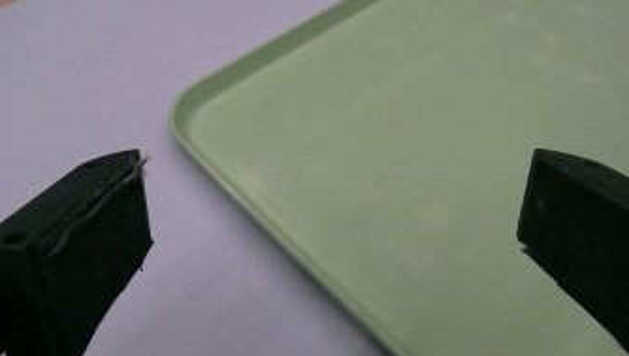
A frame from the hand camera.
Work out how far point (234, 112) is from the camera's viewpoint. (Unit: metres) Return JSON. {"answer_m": 0.239}
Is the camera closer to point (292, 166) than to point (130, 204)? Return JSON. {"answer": false}
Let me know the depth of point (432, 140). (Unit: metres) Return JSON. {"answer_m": 0.219}
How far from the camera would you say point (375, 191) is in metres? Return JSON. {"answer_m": 0.200}
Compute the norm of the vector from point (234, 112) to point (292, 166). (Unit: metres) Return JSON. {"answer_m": 0.056}
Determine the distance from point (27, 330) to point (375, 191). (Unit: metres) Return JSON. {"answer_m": 0.157}
